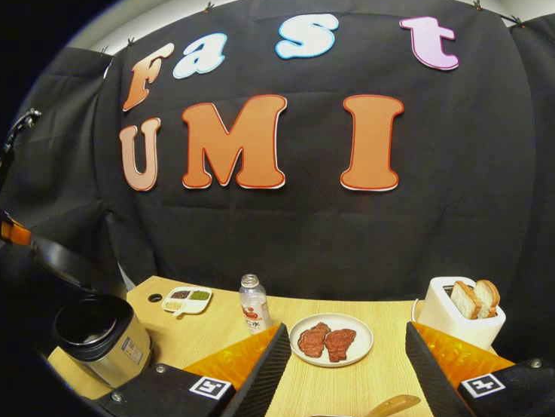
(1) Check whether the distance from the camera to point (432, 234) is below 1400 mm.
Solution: Yes
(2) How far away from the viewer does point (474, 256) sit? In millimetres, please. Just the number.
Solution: 540
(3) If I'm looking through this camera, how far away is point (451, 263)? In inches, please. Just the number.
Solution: 22.4
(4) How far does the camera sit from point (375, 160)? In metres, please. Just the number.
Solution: 0.589
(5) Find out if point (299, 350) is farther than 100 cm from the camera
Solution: No
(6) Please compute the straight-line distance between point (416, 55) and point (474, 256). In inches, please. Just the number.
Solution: 29.2
